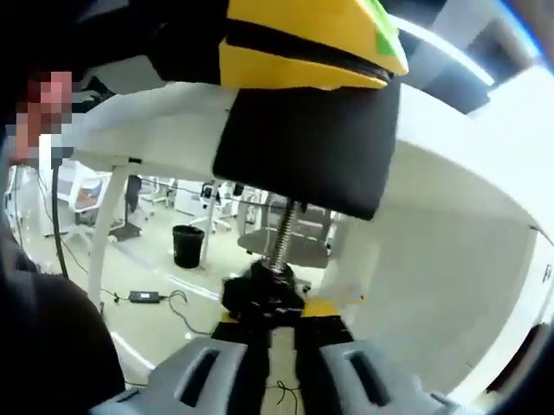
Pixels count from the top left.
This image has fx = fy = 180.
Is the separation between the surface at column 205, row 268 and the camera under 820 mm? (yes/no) No.
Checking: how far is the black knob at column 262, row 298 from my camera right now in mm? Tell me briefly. Looks like 77 mm.
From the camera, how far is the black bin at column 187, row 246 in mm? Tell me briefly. It's 1135 mm away.
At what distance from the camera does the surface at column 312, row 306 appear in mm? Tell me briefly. Roughly 83 mm.
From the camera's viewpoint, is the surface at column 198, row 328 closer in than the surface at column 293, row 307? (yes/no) No.
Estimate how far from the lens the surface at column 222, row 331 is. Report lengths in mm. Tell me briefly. It's about 62 mm away.
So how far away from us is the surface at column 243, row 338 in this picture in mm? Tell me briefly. Close to 61 mm.
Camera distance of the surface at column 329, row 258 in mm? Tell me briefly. That's 926 mm.
